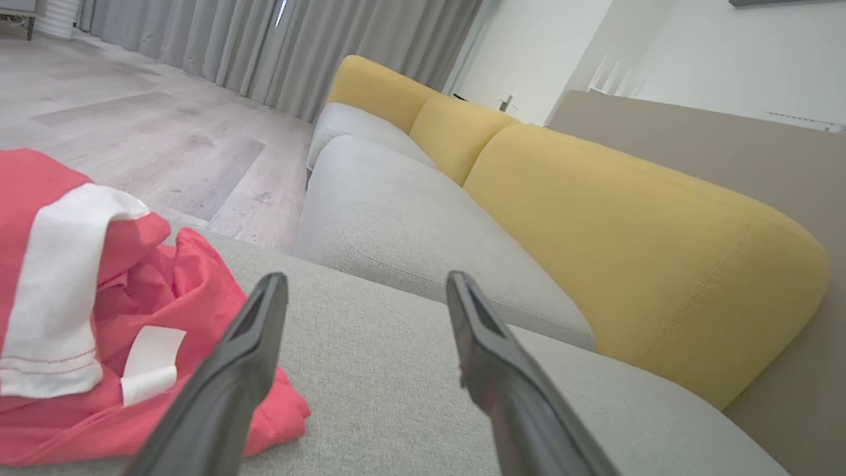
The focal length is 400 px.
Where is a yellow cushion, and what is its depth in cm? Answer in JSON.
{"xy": [691, 273], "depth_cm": 70.2}
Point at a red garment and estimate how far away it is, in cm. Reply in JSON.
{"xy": [14, 287], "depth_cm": 16.8}
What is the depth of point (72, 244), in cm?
17.8
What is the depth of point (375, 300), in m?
0.427
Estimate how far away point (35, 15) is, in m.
2.147
